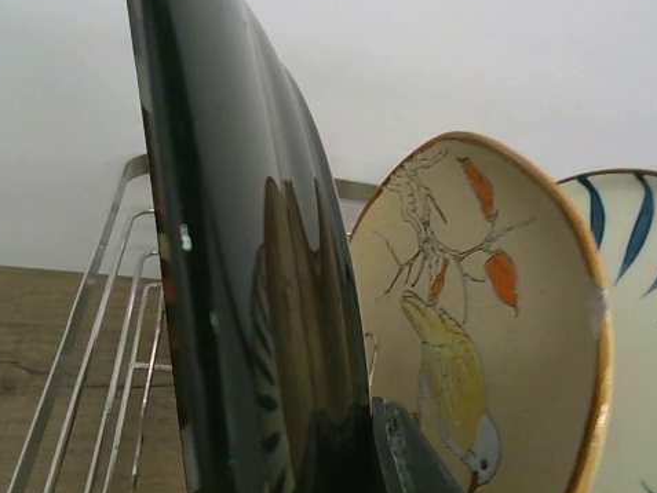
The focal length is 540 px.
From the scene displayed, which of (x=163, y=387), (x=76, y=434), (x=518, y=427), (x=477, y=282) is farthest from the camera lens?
(x=163, y=387)

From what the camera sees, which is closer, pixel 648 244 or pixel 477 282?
pixel 477 282

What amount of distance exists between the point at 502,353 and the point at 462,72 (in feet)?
0.600

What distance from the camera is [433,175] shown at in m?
0.244

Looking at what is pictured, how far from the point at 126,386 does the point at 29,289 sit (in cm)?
9.8

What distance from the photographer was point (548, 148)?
0.352 meters

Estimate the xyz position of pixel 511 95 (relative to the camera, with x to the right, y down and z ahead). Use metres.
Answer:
(0.110, -0.091, 0.321)

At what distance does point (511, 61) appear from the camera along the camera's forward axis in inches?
12.05

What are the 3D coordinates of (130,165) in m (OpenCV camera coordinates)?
(-0.106, -0.043, 0.285)

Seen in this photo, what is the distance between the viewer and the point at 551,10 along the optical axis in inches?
11.36

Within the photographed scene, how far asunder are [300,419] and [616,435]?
19.7 cm

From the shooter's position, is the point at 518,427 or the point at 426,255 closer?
the point at 518,427

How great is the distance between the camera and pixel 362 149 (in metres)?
0.332

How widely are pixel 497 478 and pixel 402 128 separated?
0.696 feet

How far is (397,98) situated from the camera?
312 millimetres

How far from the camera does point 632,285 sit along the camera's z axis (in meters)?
0.231

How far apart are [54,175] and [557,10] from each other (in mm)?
300

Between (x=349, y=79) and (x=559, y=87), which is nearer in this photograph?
(x=349, y=79)

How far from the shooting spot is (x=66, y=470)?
26.5 cm

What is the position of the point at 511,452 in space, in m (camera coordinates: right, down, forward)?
(0.058, 0.065, 0.168)

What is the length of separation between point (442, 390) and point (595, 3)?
227 millimetres

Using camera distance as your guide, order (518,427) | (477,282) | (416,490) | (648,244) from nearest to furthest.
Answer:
(416,490)
(518,427)
(477,282)
(648,244)

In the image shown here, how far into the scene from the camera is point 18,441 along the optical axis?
270mm
